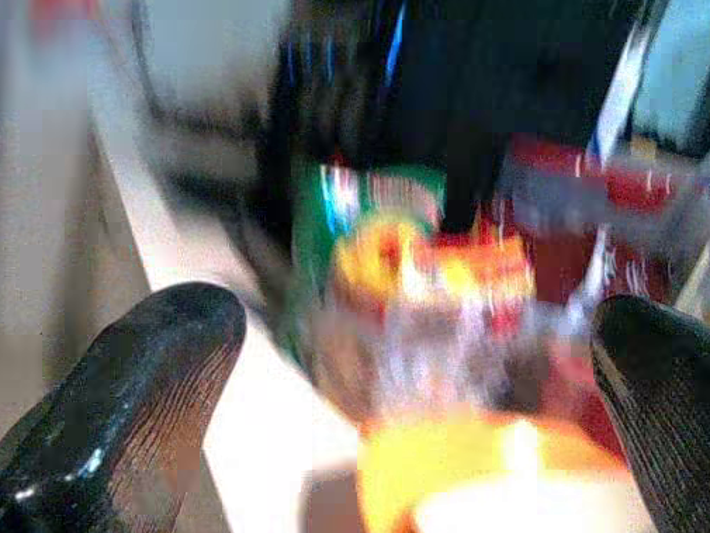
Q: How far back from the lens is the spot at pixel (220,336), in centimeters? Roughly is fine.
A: 9 centimeters, roughly.
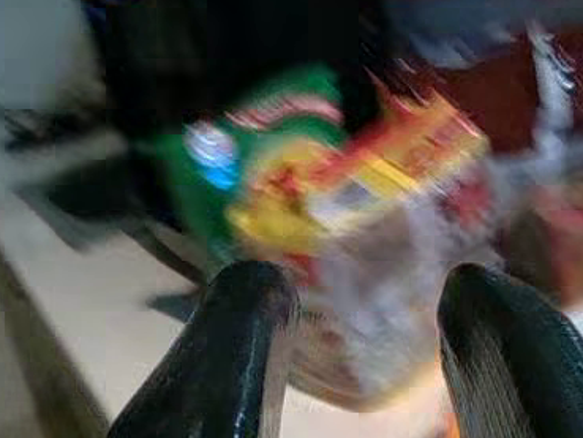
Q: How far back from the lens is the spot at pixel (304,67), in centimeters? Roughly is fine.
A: 49 centimeters, roughly.
